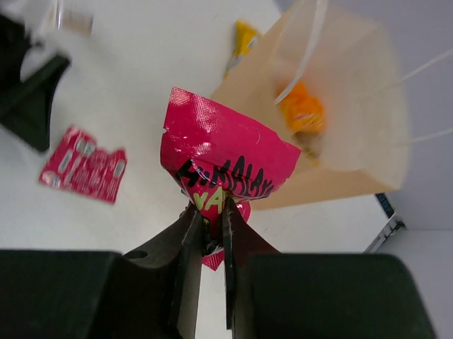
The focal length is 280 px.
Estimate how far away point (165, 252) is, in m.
0.076
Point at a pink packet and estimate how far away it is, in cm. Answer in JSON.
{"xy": [81, 167], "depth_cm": 40.2}
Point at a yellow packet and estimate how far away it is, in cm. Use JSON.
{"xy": [248, 35], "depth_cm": 54.4}
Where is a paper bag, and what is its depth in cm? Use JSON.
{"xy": [340, 51], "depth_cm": 36.1}
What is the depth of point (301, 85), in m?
0.419
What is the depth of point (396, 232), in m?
0.676
